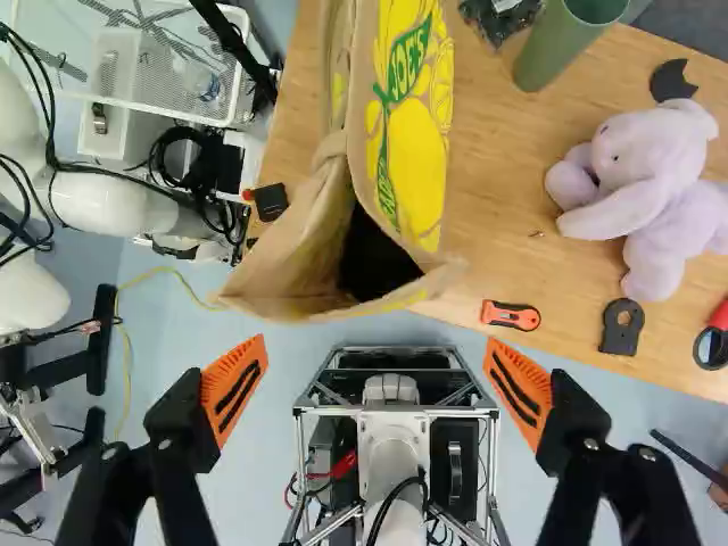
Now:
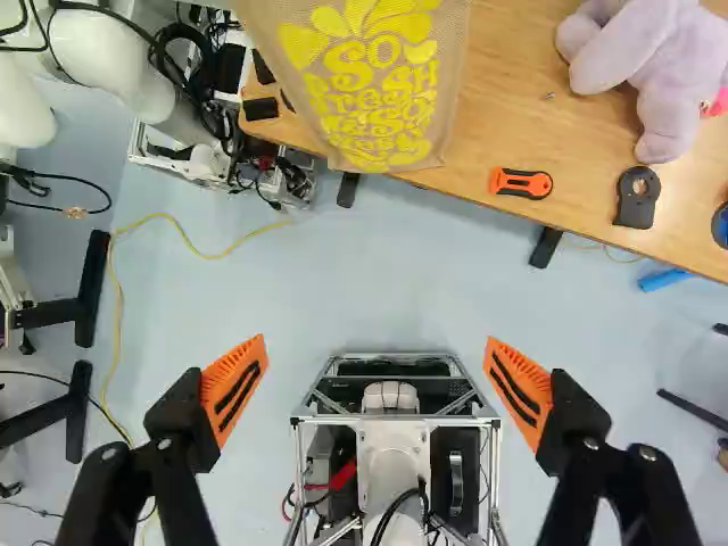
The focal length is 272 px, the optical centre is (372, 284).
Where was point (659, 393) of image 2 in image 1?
[651, 433]
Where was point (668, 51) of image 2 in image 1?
[655, 222]
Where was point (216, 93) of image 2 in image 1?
[218, 193]
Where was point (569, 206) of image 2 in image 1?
[556, 335]
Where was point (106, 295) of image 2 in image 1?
[115, 345]
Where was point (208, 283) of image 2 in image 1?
[214, 334]
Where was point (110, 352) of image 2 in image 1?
[121, 397]
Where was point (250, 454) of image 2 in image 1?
[259, 495]
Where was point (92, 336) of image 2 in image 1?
[103, 383]
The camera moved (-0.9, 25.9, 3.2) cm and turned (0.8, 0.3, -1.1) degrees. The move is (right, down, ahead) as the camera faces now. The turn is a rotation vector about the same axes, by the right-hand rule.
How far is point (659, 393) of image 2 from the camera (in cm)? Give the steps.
Same point in image 1: (651, 433)
Lens distortion: too large to triangulate
Depth ≈ 115.5 cm
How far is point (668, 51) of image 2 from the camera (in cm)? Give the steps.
Same point in image 1: (655, 222)
Lens distortion: too large to triangulate
Depth ≈ 36.3 cm
